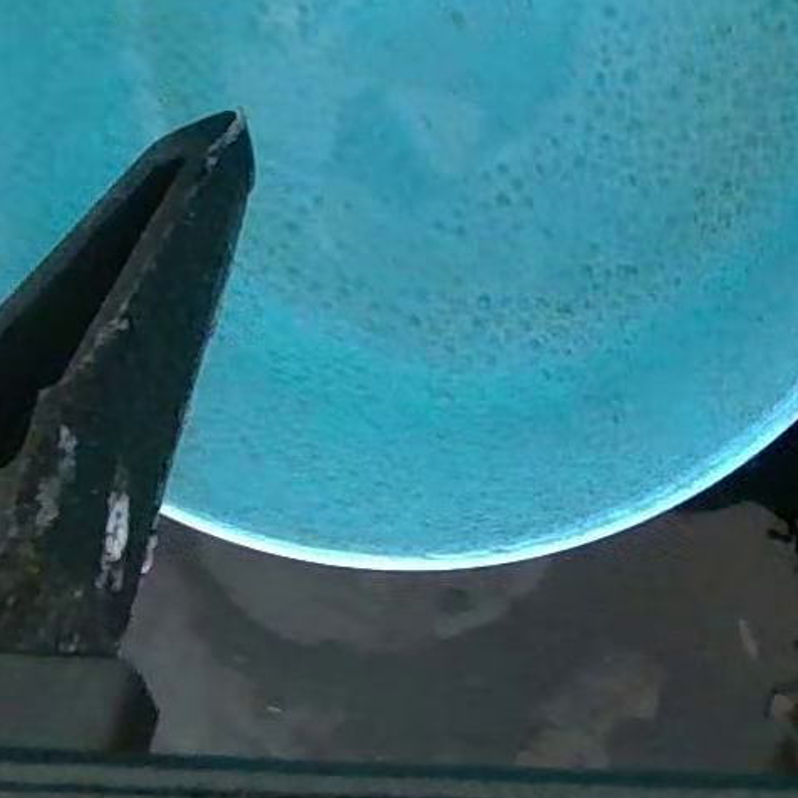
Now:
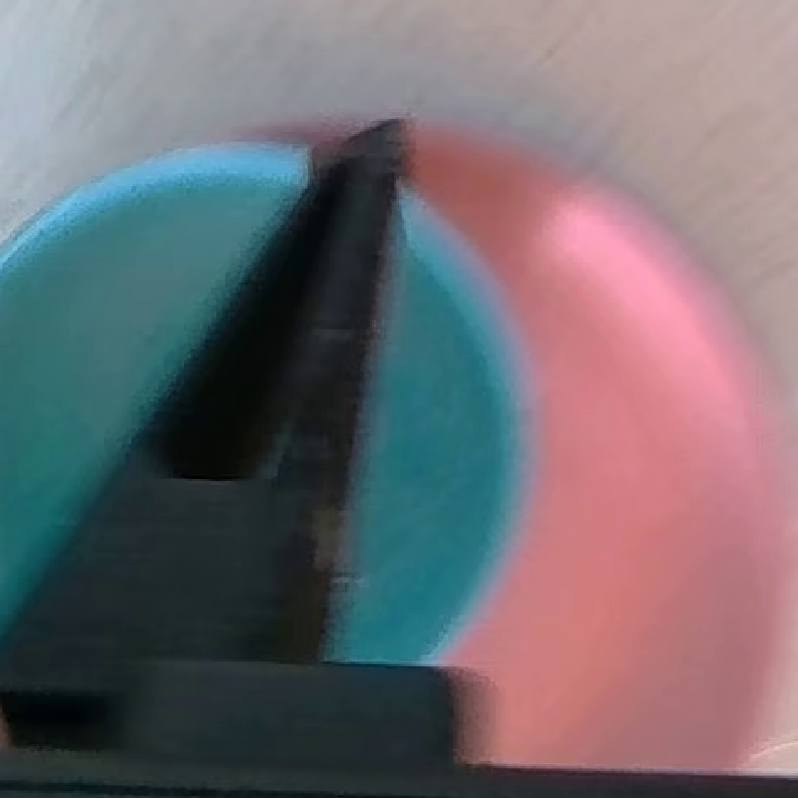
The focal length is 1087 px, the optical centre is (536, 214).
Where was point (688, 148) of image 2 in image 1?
out of view
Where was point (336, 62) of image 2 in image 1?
out of view
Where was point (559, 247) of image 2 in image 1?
out of view
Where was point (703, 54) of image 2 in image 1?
out of view
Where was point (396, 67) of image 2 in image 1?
out of view
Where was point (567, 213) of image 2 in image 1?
out of view
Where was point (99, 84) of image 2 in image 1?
out of view
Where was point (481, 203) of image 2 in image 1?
out of view
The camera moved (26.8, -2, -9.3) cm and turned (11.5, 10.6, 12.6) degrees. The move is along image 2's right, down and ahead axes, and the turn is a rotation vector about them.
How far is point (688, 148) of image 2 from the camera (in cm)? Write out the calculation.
Match in image 1: out of view, so can't triangulate
Depth ≈ 28.7 cm
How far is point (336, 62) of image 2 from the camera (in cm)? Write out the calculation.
Match in image 1: out of view, so can't triangulate
Depth ≈ 27.6 cm
